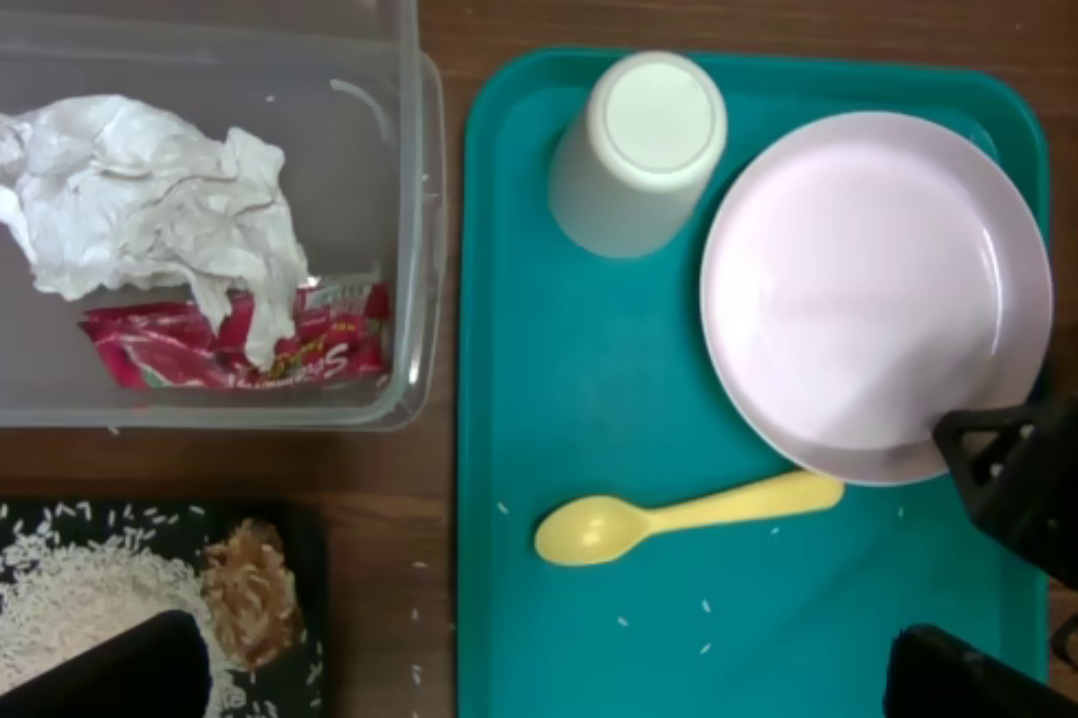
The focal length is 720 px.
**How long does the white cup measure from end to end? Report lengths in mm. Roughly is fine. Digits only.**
99

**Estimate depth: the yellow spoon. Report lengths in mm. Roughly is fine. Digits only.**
350

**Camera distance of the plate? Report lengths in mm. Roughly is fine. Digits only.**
375

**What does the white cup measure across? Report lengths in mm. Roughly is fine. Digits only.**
57

